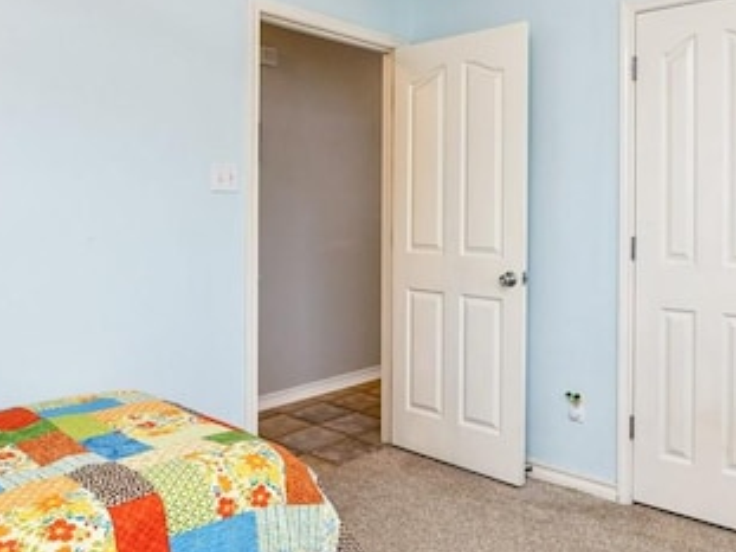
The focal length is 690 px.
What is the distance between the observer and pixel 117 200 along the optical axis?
2557 millimetres

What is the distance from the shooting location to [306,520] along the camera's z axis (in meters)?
1.80

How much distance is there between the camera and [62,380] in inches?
98.2

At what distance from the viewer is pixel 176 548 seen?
1.63m

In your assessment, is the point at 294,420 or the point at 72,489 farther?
the point at 294,420

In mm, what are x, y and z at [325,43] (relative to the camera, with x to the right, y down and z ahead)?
(-257, -1518, 4478)

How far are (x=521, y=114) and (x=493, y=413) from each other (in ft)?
4.34

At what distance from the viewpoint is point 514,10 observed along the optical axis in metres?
2.99

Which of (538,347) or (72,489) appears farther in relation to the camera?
(538,347)

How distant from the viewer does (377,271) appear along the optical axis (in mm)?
4982

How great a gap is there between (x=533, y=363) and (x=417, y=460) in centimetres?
75

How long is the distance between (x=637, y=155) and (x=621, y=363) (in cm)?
85

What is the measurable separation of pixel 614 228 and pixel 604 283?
0.23m

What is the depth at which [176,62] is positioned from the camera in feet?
8.67

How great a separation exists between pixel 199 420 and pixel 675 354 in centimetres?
171

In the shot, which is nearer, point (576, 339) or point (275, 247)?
point (576, 339)

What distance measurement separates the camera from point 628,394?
2.71 m

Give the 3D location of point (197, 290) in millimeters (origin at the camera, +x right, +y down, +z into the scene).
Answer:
(-618, 42, 2789)

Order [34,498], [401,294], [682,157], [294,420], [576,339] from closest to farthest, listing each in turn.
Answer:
[34,498]
[682,157]
[576,339]
[401,294]
[294,420]

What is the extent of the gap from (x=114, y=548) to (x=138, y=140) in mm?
1481

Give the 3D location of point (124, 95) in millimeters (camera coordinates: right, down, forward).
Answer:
(-823, -636, 2537)

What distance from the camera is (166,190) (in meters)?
2.67

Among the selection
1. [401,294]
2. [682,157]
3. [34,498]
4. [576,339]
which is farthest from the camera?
[401,294]
